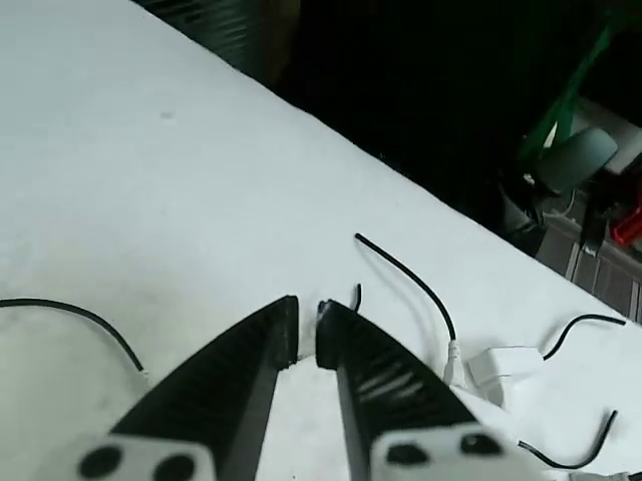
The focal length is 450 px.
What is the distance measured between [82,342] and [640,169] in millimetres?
1332

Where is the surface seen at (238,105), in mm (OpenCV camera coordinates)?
(-81, -135, 478)

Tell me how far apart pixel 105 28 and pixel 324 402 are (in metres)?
0.46

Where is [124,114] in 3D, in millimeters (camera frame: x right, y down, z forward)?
(-180, -113, 433)

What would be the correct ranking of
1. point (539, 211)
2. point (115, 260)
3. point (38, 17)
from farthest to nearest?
point (539, 211) → point (38, 17) → point (115, 260)

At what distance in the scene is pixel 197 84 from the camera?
0.48 m

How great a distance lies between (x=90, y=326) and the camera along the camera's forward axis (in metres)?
0.30

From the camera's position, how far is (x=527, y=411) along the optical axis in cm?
33.9

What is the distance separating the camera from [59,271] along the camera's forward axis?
12.51 inches

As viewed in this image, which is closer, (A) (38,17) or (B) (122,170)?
(B) (122,170)

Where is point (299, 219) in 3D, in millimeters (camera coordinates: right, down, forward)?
(-14, -13, 399)

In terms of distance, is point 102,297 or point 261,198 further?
point 261,198

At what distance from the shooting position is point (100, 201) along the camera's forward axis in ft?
1.20

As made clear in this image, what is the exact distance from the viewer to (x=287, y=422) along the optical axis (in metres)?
0.29

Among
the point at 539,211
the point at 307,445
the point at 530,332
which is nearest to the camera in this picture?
the point at 307,445

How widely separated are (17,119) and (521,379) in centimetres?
47.1

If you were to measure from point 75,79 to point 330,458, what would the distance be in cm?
41.3

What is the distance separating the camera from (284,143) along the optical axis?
0.46 m

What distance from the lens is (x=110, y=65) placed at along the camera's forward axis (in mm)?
471

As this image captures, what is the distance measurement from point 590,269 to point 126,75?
1421 mm

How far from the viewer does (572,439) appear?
0.33 m

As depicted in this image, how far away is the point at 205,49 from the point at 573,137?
0.49 meters

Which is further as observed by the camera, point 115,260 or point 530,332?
point 530,332
